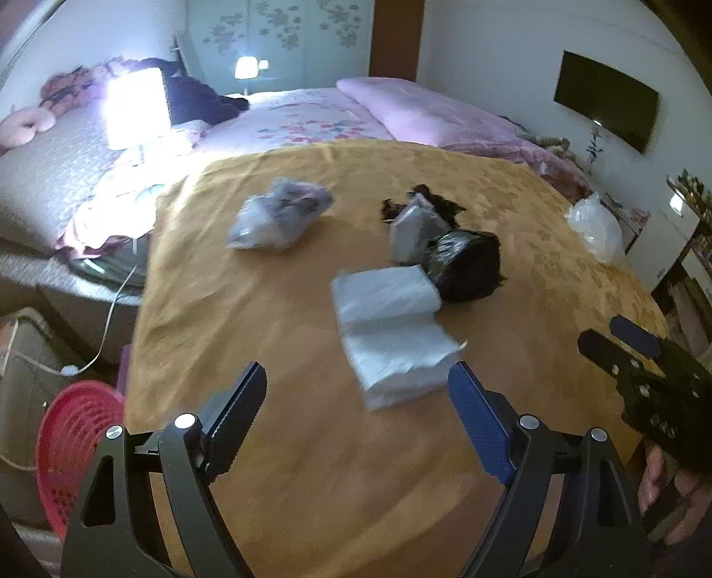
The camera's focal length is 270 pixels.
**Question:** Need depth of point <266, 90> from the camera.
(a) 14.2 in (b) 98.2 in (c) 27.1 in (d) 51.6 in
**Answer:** b

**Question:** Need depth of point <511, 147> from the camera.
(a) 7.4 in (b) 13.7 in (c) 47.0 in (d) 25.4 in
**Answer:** d

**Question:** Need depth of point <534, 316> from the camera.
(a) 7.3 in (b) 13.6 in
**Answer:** a

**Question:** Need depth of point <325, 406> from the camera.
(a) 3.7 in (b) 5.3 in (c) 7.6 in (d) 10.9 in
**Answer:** b

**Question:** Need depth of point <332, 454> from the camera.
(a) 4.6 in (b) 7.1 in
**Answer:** a

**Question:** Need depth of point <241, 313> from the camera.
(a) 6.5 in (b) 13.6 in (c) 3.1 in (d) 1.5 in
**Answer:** a

